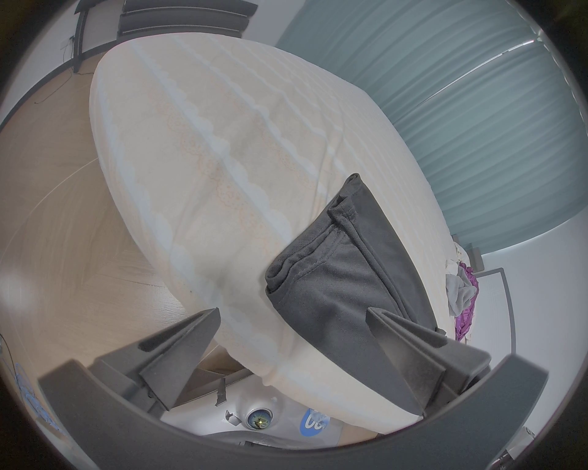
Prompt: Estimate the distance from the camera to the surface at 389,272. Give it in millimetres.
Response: 183mm

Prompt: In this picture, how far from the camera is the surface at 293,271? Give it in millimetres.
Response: 117mm

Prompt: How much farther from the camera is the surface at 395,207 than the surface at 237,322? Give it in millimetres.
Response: 199mm

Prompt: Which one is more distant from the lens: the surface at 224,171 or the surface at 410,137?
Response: The surface at 410,137

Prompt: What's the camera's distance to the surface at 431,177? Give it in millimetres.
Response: 1149mm

